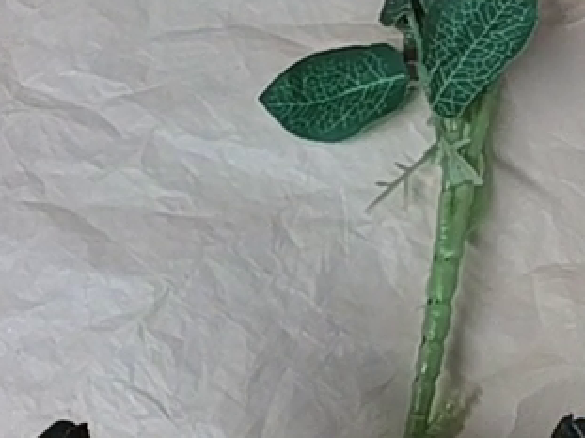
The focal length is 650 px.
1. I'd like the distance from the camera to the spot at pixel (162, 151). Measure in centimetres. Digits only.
18.8
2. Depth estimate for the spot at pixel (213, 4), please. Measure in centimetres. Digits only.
20.7
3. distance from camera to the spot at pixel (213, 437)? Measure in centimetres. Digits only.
15.5
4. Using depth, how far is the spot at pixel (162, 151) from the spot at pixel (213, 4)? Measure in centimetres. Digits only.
5.6
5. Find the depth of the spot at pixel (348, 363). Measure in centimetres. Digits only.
15.5
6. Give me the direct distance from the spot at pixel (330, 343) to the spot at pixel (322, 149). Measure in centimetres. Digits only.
5.4
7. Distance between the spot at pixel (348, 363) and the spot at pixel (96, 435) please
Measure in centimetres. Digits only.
6.9
